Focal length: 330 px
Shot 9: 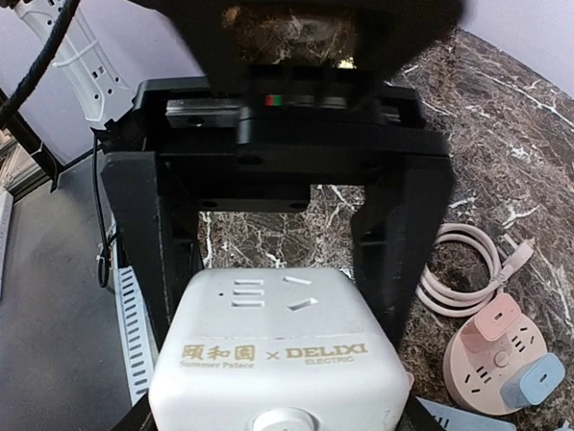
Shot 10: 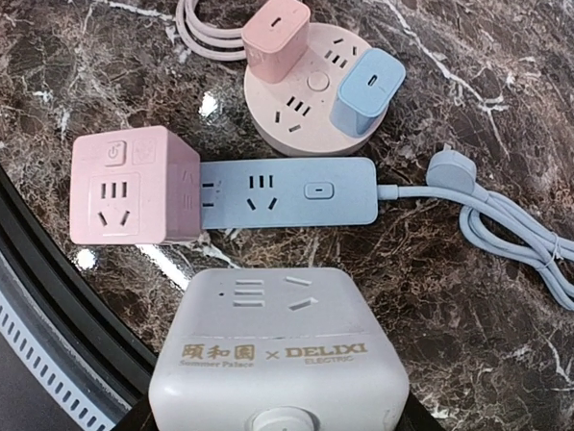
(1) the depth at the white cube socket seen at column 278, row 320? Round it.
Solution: 8 centimeters
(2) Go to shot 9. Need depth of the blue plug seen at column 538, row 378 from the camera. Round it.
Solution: 18 centimeters
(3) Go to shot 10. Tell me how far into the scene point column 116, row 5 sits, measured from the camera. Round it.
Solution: 25 centimeters
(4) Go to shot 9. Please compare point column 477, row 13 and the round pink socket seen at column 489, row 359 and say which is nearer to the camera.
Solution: the round pink socket seen at column 489, row 359
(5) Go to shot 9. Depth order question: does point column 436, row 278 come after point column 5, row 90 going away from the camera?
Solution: no
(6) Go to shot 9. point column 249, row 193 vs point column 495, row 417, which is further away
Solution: point column 495, row 417
